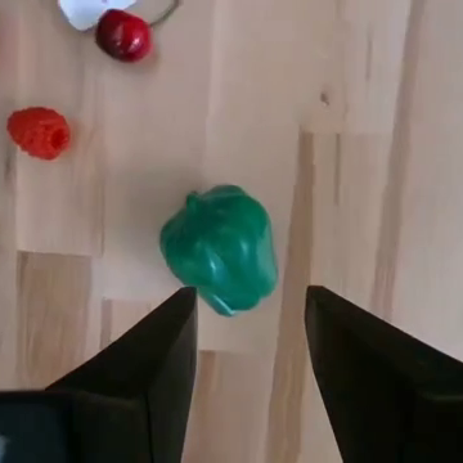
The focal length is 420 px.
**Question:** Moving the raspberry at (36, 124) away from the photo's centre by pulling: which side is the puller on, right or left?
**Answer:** left

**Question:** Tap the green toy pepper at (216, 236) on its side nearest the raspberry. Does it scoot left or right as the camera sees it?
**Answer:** right

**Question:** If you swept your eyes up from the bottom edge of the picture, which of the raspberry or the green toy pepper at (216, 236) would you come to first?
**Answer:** the green toy pepper

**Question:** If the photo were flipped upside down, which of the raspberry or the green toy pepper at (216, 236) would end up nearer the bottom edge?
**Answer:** the raspberry

